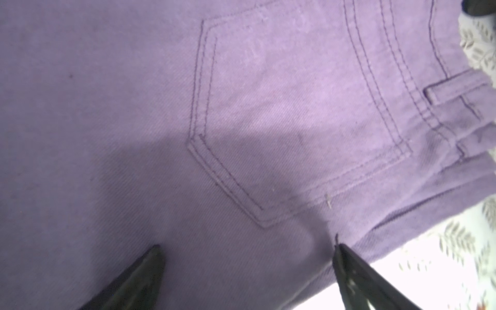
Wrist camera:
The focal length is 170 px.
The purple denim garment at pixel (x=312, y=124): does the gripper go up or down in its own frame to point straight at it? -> Go up.
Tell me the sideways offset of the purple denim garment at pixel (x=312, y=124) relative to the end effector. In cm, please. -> Probably 3.8 cm to the right.
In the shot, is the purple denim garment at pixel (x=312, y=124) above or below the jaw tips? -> The purple denim garment at pixel (x=312, y=124) appears above the jaw tips in the shot.
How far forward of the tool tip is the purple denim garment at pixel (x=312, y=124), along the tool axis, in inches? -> 1.4 in or so.
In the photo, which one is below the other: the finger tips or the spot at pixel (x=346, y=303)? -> The spot at pixel (x=346, y=303) appears below the finger tips in the photo.
